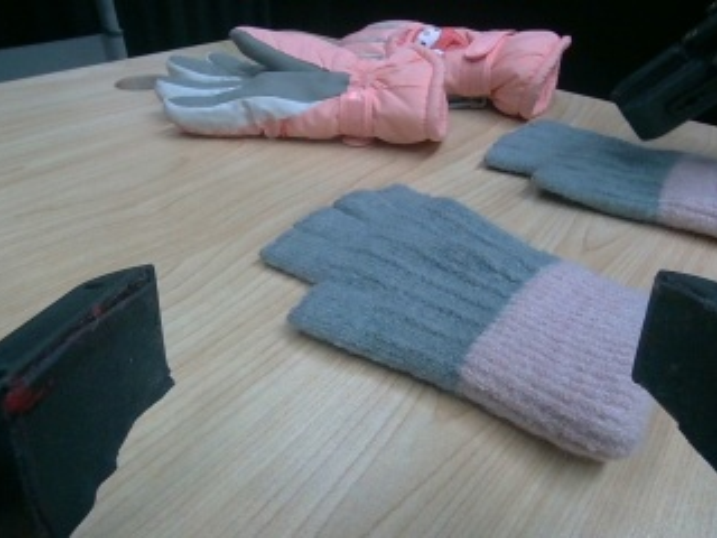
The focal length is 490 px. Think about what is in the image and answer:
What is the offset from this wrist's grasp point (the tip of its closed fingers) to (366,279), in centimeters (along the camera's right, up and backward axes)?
(-0.5, 0.4, -8.1)

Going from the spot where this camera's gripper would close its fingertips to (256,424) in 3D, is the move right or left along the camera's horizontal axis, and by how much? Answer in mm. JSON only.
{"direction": "left", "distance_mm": 40}

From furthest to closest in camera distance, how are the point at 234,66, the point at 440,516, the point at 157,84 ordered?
the point at 234,66
the point at 157,84
the point at 440,516

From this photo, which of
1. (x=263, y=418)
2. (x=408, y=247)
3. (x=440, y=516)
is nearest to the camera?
(x=440, y=516)

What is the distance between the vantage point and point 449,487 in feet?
0.44

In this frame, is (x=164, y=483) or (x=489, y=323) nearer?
(x=164, y=483)

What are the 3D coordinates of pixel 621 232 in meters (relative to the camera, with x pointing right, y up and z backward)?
(0.135, 0.019, -0.249)

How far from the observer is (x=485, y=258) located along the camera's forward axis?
0.21m

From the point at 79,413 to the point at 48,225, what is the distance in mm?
210

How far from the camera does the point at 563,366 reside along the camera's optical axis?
0.492ft

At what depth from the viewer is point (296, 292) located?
202mm

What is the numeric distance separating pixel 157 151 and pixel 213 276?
146 mm

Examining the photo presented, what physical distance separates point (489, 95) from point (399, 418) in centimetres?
29.6

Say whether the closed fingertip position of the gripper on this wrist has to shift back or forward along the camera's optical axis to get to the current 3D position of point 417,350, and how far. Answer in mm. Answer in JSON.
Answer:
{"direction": "forward", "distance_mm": 49}

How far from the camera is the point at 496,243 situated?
218mm

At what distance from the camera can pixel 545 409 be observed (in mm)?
144

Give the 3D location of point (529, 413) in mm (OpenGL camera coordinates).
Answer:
(51, -43, -146)

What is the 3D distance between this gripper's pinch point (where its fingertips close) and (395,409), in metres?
0.06

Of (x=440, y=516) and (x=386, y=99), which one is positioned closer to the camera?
(x=440, y=516)

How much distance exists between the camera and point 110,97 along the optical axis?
394 mm

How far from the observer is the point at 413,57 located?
329 millimetres

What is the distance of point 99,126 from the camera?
343 millimetres

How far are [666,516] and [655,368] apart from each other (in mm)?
70

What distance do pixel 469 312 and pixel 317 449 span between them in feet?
0.24

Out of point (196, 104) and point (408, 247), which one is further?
point (196, 104)

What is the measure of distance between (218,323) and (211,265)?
3.9 cm

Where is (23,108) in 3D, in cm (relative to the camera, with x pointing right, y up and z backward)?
(-25.8, 12.4, -37.0)
